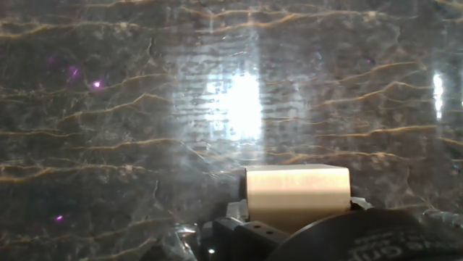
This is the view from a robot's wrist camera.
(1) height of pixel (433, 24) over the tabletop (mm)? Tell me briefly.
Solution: Measured up from the tabletop, pixel (433, 24) is at 0 millimetres.
